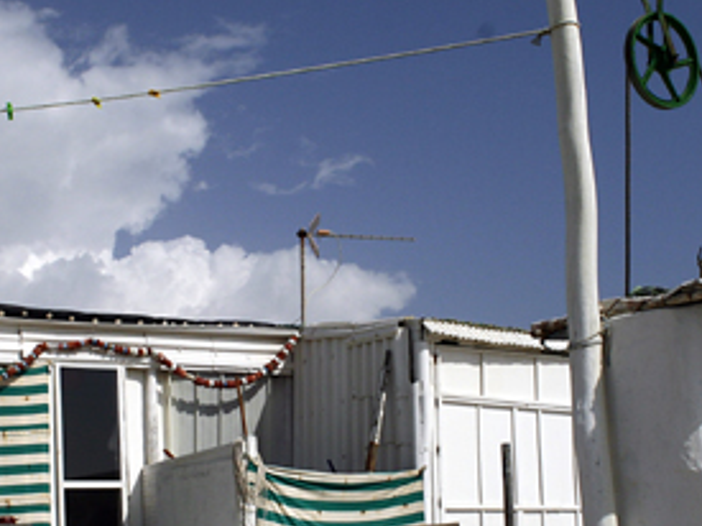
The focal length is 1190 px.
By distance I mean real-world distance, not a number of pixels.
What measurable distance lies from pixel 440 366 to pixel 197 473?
2934mm

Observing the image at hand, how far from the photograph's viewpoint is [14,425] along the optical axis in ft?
40.5

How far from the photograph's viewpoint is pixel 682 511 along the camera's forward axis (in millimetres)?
5060

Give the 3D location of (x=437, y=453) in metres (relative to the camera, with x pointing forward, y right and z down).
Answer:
(12.59, 0.92, 2.02)

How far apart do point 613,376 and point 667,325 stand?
0.35m

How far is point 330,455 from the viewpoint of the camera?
13.5 m

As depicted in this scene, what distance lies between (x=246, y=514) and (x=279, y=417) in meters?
3.32

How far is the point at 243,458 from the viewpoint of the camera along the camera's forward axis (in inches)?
425

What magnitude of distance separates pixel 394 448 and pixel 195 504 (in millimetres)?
2279

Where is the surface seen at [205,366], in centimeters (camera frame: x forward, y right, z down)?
(1367, -168, 120)

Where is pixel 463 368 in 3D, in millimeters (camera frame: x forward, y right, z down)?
(13113, 1228, 1175)

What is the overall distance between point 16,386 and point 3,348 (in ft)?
1.45

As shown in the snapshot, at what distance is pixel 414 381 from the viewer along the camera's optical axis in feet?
41.2

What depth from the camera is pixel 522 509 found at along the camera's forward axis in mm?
13226

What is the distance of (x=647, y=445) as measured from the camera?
5.20 m

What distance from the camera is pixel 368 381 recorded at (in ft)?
43.2

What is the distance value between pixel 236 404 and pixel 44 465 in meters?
2.39

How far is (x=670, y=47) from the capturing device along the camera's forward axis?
635cm
